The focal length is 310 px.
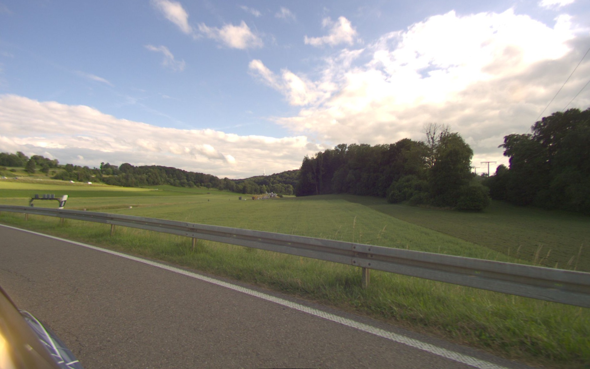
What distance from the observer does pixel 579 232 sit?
49.3m

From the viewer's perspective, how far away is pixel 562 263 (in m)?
30.4

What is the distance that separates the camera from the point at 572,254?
1352 inches

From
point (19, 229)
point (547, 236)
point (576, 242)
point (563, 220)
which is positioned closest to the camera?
point (19, 229)

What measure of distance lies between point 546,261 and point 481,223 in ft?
119

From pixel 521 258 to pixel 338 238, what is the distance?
20.5 metres

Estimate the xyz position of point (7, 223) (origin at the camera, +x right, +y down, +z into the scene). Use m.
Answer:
(-12.49, 1.70, 13.53)

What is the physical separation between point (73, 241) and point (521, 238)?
179ft

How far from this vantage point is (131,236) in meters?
11.5

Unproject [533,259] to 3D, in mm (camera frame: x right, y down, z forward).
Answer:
(25653, 7806, 32349)

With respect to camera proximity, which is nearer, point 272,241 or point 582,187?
point 272,241

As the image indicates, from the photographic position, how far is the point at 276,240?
40435mm

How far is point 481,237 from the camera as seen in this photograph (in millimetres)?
47219

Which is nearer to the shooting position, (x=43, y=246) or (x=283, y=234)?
(x=43, y=246)

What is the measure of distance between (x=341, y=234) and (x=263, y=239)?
11891 millimetres

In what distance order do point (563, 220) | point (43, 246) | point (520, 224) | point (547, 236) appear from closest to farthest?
point (43, 246), point (547, 236), point (520, 224), point (563, 220)

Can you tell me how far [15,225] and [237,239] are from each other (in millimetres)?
27988

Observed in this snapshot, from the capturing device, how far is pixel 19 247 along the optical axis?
7.91 m

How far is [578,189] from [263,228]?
7917 cm

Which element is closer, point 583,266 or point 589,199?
point 583,266

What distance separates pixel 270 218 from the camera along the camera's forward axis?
70.9m

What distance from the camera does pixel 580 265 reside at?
2955 cm

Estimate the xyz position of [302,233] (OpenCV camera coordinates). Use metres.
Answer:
(1.77, 7.29, 46.24)
